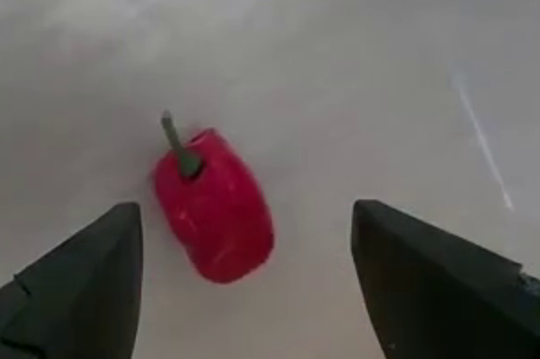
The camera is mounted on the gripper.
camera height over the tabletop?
0.134 meters.
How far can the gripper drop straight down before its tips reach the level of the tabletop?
0.040 meters.
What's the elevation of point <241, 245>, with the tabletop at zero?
0.019 meters.
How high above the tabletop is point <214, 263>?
0.017 meters.
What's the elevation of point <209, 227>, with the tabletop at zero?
0.019 meters.
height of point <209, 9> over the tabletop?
0.000 meters.
